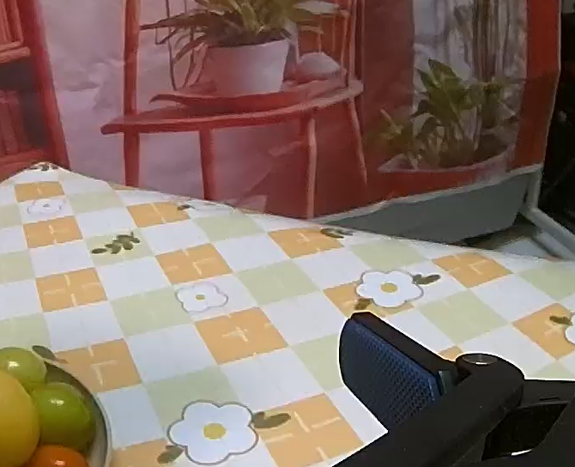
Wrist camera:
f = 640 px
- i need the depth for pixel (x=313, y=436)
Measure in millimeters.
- Around 392 mm.
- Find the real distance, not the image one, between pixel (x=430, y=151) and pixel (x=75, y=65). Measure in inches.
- Around 27.5 in.
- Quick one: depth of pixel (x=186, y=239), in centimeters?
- Around 60.2 cm.
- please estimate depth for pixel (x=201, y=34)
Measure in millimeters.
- Around 955 mm.
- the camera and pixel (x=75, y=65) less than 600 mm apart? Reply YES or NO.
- NO.
